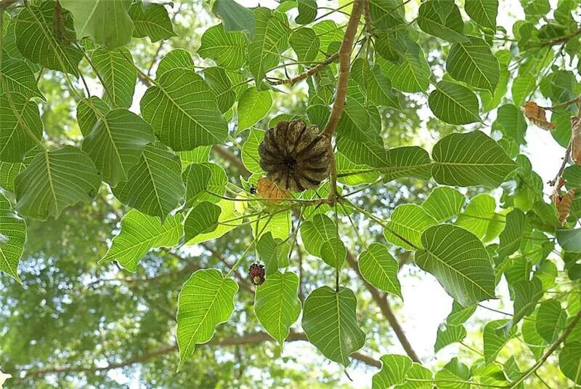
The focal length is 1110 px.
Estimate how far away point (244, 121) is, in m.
1.239
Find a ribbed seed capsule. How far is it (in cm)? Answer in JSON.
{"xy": [295, 155], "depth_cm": 106.2}
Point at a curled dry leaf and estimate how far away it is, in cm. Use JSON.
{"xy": [563, 204], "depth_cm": 134.3}
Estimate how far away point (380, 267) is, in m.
1.220
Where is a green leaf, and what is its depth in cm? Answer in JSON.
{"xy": [202, 309], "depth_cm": 117.4}
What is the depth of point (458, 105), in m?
1.205
